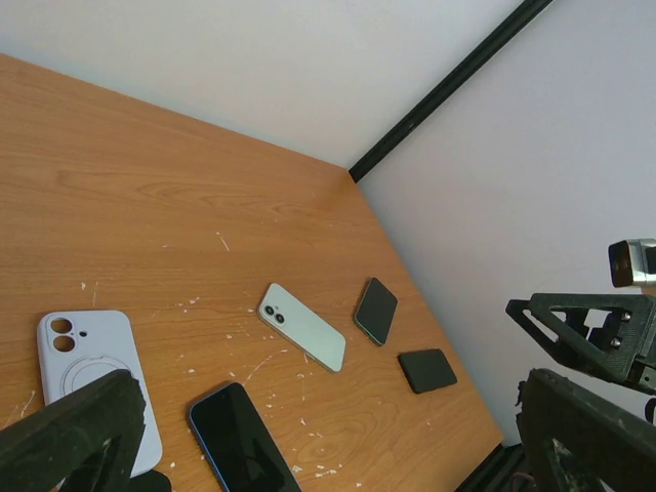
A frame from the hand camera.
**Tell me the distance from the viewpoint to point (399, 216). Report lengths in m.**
0.992 m

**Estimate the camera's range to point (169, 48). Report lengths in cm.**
58.8 cm

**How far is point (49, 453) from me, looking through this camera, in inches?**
2.6 in

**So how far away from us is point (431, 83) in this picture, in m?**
0.912 m

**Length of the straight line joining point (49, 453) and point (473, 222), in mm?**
893 mm

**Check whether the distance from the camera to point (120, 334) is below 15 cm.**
No

